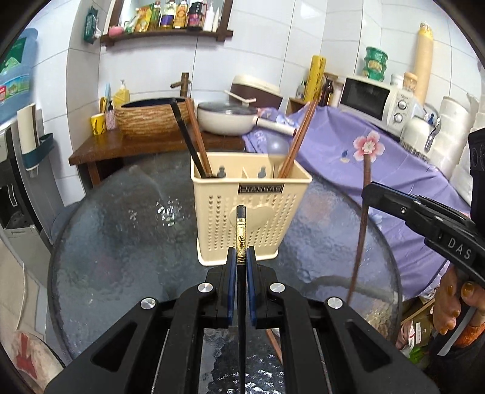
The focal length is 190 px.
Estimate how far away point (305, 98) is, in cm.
105.6
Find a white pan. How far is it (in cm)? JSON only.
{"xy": [218, 118], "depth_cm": 70.7}
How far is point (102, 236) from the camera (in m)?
0.279
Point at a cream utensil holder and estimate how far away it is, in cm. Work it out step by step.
Pixel: (272, 201)
Edge pixels: (195, 210), (300, 201)
Size in the image = √((300 − 195)² + (210 − 201)²) = 105 px
True size ≈ 13.2 cm
Distance from the camera = focal length × true size / size in the image = 190 × 13.2 / 105 = 23.9 cm
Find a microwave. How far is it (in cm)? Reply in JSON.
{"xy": [386, 105], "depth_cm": 59.6}
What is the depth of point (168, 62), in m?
0.777
